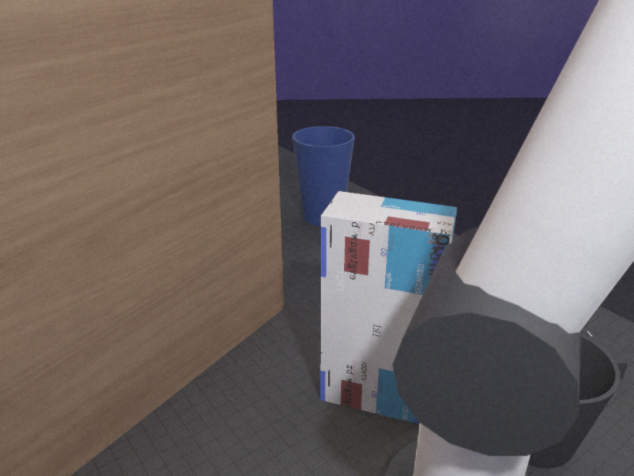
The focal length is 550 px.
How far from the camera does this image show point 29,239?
0.32m

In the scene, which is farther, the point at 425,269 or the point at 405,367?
the point at 425,269

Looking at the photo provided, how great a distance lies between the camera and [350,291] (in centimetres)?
39.4

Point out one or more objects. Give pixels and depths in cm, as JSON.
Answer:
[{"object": "box", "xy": [373, 293], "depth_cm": 38.9}, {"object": "cup", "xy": [322, 167], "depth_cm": 67.2}]

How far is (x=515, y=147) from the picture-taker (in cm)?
274.6

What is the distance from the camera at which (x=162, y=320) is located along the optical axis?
426 millimetres

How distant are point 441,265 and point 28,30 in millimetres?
245

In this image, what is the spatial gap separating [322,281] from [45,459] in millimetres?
222

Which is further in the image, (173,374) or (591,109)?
(173,374)

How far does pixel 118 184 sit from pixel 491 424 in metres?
0.26

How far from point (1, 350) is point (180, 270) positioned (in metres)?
0.14

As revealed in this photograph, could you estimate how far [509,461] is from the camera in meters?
0.28

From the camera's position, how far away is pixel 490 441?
254mm

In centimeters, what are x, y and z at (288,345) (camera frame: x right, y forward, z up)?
(-2.7, 51.6, -10.0)

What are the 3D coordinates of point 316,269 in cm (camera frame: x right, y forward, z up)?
(0.0, 63.1, -3.6)

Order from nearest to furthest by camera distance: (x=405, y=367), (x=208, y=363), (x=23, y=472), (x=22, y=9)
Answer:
(x=405, y=367)
(x=22, y=9)
(x=23, y=472)
(x=208, y=363)

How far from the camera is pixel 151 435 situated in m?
0.43

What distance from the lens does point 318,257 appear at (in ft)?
2.15
